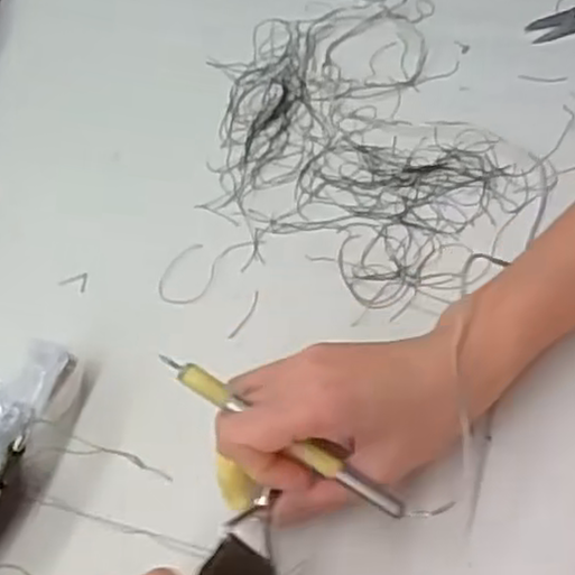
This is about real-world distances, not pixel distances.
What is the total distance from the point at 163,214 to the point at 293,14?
206 mm

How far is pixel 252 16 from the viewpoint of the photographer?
2.115ft

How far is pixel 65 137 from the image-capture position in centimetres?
61.7

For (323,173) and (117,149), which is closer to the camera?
(323,173)

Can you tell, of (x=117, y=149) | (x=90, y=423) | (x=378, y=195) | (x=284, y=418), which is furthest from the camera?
(x=117, y=149)

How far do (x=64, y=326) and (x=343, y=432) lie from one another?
8.58 inches

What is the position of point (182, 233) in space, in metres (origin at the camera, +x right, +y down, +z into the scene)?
(-0.067, -0.035, 0.532)

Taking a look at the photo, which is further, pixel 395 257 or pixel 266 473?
pixel 395 257

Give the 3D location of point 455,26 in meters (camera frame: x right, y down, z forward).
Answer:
(0.128, -0.199, 0.590)

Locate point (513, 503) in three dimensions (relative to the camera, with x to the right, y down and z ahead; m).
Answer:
(0.112, 0.107, 0.379)

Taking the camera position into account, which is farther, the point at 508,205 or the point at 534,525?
the point at 508,205

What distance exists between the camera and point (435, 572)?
1.226 feet

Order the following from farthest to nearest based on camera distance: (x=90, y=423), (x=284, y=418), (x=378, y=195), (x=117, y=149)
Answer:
(x=117, y=149)
(x=378, y=195)
(x=90, y=423)
(x=284, y=418)

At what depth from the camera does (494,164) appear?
50.6cm

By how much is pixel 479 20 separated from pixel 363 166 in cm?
16.6

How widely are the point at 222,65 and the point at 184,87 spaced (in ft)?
0.11

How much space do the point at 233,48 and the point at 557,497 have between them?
0.42 metres

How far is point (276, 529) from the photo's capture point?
394 millimetres

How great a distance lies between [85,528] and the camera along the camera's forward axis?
1.363 feet

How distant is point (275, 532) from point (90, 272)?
0.732ft

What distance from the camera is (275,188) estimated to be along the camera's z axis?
534 mm

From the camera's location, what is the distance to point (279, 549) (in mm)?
395

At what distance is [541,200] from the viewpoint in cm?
48.5
